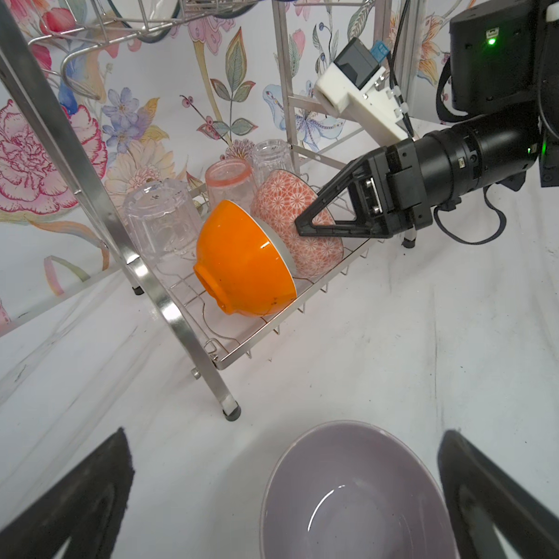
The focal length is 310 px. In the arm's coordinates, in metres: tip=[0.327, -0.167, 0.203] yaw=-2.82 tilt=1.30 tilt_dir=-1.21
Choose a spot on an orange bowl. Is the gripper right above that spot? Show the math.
Orange bowl: pixel (244, 261)
Going straight down, the gripper lands: below the picture
Offset right in the picture: about -0.041 m
Offset up in the picture: about 0.163 m
Picture right, in the arm's axes = (cos(yaw), sin(yaw)) = (cos(-2.82), sin(-2.82)) = (-0.949, -0.316)
Picture up, in the arm's axes = (-sin(yaw), cos(yaw)) = (0.316, -0.949)
Move = offset right * picture right + offset up * picture up = -0.041 * (-0.949, -0.316) + 0.163 * (0.316, -0.949) = (0.090, -0.142) m
New position = tip + move = (0.327, -0.167) + (0.090, -0.142) = (0.417, -0.309) m
Distance to move = sqrt(0.090^2 + (-0.142)^2) = 0.168 m
Lined up (within 0.02 m)? 0.168 >= 0.02, so no
